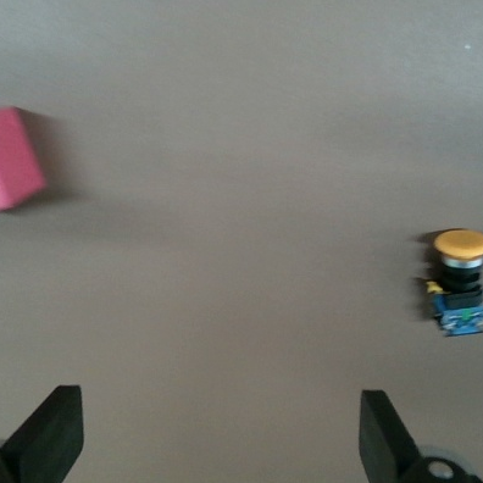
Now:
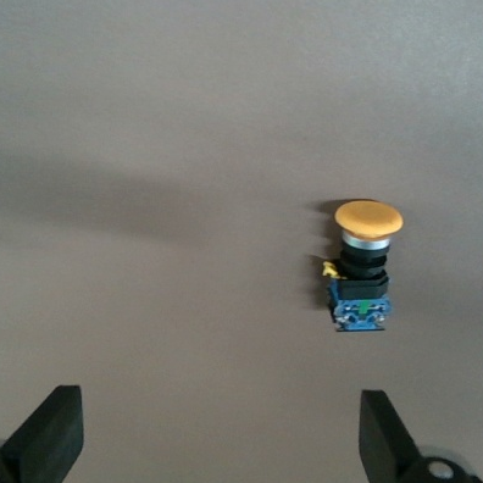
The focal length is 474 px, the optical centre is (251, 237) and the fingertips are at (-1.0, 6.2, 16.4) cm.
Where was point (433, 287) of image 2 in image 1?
out of view
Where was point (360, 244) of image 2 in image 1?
[458, 264]
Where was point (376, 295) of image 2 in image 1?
[475, 304]
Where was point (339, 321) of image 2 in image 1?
[446, 328]
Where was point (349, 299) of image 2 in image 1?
[453, 309]
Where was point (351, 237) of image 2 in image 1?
[450, 259]
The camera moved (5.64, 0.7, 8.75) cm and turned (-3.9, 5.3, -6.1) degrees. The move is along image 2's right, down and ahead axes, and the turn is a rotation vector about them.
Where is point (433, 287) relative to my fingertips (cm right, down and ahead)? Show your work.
Match in image 1: out of view, so can't triangulate
Estimated depth ~ 32.4 cm
Right of the camera = (x - centre x) * depth / focal length = (433 - 251) * 32.4 / 474 = 12.4 cm
Down from the camera = (y - centre y) * depth / focal length = (287 - 237) * 32.4 / 474 = 3.4 cm
From the fingertips = (right, down, depth) - fingertips = (12.4, 3.4, 32.4) - (-1.0, 6.2, 16.4) = (13.4, -2.8, 16.0) cm
Is that point where the fingertips would close? no
